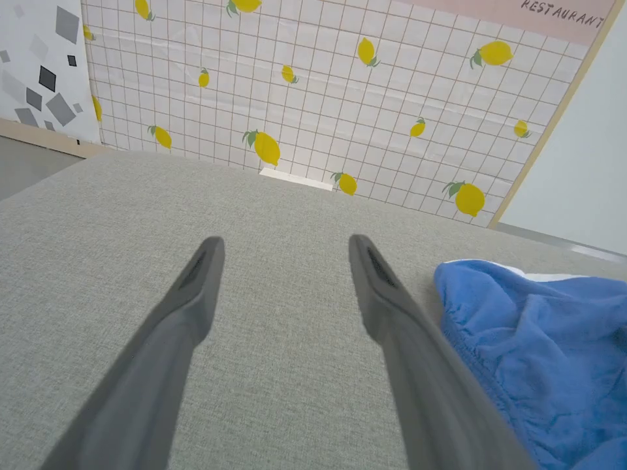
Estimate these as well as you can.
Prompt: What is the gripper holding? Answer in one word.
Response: Nothing

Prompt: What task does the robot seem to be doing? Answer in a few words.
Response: Possibly handling or folding cloth

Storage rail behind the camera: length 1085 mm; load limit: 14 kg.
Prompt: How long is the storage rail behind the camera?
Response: The storage rail behind the camera is 1085 mm long.

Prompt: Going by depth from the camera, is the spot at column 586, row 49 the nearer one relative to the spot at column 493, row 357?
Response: no

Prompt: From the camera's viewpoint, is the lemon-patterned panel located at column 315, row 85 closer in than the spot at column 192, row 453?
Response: no

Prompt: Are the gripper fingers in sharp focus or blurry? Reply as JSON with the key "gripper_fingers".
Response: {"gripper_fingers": "blurry"}

